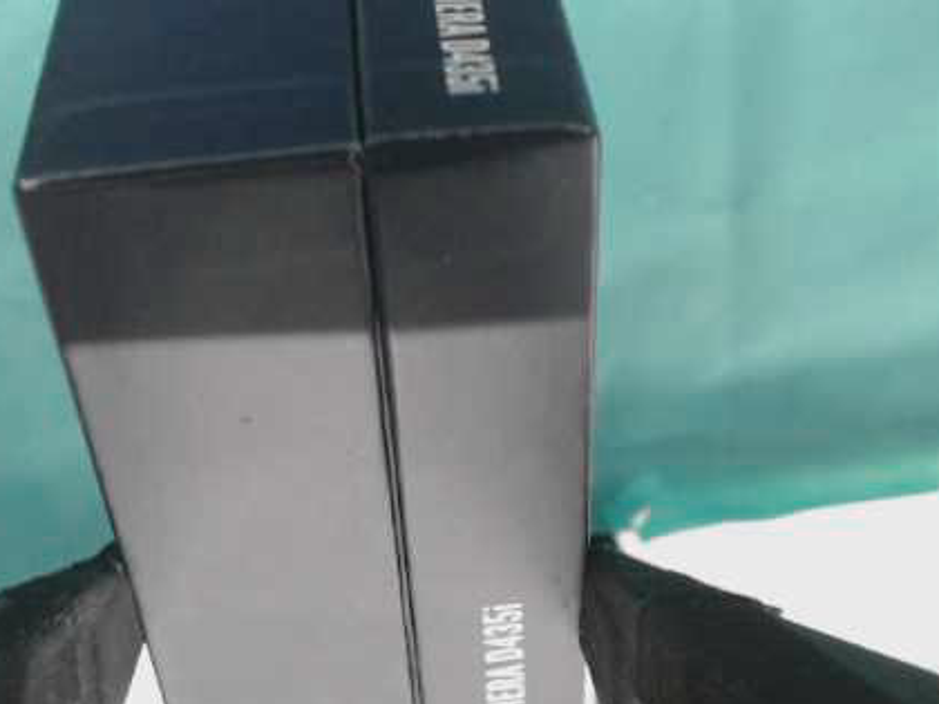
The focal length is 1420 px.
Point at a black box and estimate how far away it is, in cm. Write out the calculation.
Location: (323, 445)
Edges: (101, 486), (589, 486)
Size in pixels = 589 - 101 = 488 px
True size ≈ 5.1 cm
Depth = focal length · true size / size in pixels = 1420 · 5.1 / 488 = 14.8 cm
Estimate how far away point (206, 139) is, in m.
0.12
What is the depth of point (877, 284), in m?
0.54
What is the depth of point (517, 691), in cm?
16.8
